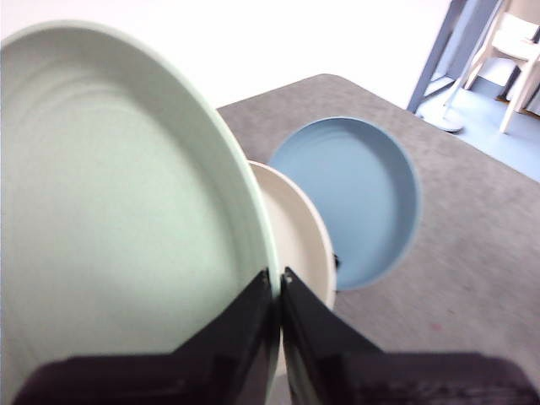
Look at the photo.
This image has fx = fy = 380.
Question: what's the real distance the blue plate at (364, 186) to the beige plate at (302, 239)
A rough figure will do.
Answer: My estimate is 15 cm.

